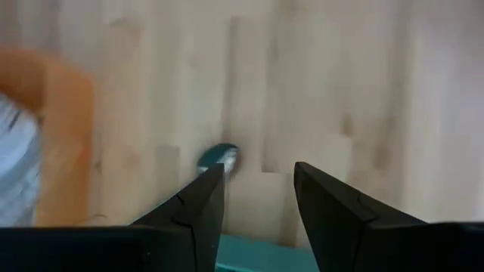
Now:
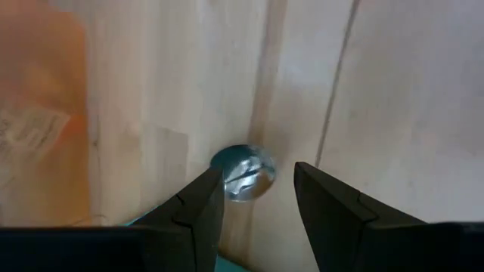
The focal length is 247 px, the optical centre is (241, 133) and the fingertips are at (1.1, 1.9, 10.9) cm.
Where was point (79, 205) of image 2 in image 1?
[80, 210]
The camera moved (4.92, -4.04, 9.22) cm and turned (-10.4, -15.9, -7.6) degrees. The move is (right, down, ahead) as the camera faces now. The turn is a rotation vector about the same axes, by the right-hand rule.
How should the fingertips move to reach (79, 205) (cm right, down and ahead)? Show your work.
In image 1: (80, 210)
Lens distortion: small
With the camera's turn undone = (80, 210) rotated by (10.4, 15.9, 7.6) degrees = (163, 142)
Parallax in x = 163 - 79 = 84 px
Pixels from centre = 163 - 241 = -78 px
Depth = (focal length · move right - pixels from centre · move ahead) / parallax = (247 · 4.92 - (-78) · 9.22) / 84 = (1215.24 - (-719.16)) / 84 = 1934.4 / 84 = 23.0 cm
Right of the camera ≈ -15.3 cm
Down from the camera ≈ 6.8 cm
Offset = (right, down, depth) - fingertips = (-15.3, 6.8, 23.0) - (1.1, 1.9, 10.9) = (-16.4, 4.9, 12.1) cm
Between the fingers? no
